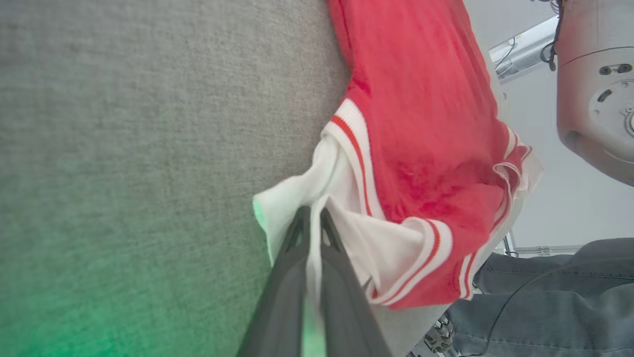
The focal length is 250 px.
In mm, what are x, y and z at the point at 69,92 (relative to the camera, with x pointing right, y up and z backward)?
(-65, 23, -61)

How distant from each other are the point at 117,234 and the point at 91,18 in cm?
6.1

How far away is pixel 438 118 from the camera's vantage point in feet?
0.595

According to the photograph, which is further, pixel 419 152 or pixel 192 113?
pixel 419 152

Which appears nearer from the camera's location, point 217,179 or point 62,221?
point 62,221

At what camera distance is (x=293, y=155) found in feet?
0.329

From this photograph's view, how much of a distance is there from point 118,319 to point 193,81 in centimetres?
7.2

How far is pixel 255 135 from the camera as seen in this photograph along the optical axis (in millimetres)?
91

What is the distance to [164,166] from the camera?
0.073m

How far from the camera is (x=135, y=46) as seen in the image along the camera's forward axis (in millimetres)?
71

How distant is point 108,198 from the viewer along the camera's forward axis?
0.064 metres

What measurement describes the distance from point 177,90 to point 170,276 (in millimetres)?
57

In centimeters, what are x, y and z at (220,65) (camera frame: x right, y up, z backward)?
(-3.4, 4.0, -8.6)

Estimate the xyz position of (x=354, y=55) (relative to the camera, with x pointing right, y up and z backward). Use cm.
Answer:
(1.9, 6.4, -12.6)

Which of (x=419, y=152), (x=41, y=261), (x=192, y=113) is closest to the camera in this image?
(x=41, y=261)

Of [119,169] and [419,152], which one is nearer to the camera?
[119,169]

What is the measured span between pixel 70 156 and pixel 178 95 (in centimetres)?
3.3

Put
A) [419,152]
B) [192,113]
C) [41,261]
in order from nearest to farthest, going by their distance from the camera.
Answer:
[41,261] < [192,113] < [419,152]

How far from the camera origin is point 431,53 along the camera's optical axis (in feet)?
0.602

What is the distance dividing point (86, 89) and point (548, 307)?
0.925m

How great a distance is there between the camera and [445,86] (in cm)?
19.5

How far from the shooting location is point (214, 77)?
0.276 ft
